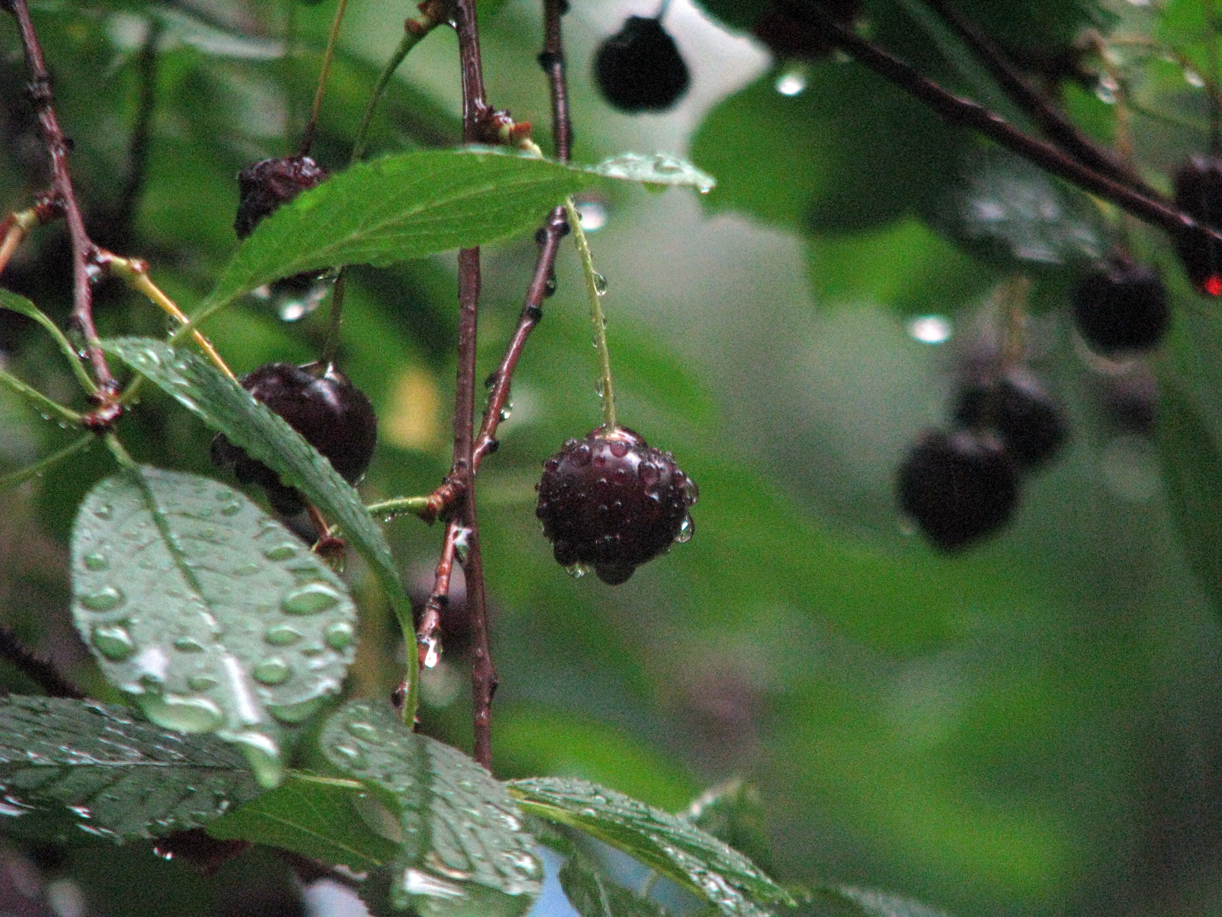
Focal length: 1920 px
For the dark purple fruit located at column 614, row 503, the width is 19 mm.
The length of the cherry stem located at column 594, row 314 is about 28 mm.
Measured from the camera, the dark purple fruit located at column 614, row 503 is 229 mm away.
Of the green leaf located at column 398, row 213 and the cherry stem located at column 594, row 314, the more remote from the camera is the cherry stem.
